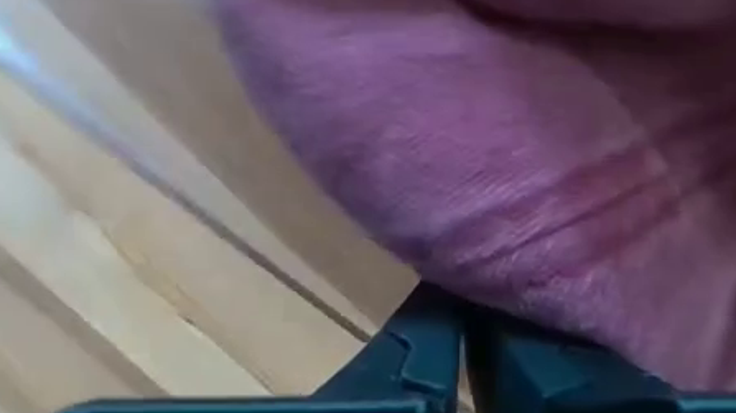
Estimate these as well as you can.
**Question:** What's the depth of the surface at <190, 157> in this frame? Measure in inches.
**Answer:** About 7.9 in

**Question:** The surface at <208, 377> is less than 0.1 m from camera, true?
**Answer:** No

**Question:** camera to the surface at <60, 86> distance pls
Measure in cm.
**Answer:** About 20.2 cm

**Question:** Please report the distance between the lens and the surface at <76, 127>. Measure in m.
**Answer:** About 0.207 m

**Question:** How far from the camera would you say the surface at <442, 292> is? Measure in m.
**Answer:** About 0.088 m

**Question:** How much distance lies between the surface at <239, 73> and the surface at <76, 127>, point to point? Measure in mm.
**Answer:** About 70 mm

